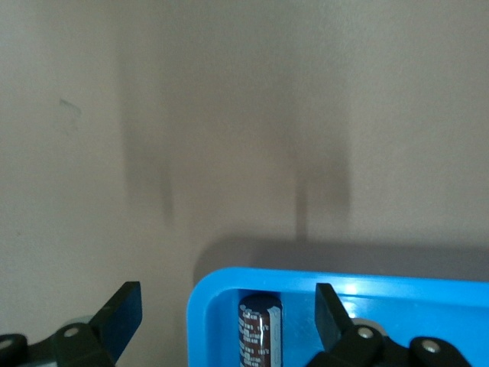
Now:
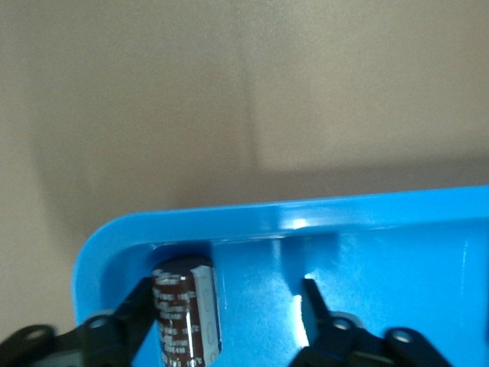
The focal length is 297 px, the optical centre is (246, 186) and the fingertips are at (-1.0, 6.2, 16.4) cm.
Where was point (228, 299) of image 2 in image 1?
[291, 333]
